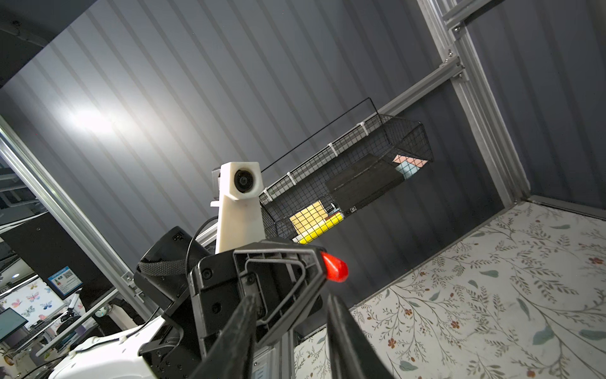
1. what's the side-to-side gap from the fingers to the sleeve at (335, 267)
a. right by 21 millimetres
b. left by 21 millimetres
a. right by 21 millimetres
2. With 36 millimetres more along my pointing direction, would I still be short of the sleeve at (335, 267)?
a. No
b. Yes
a. No
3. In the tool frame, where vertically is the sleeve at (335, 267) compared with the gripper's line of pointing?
up by 4 millimetres
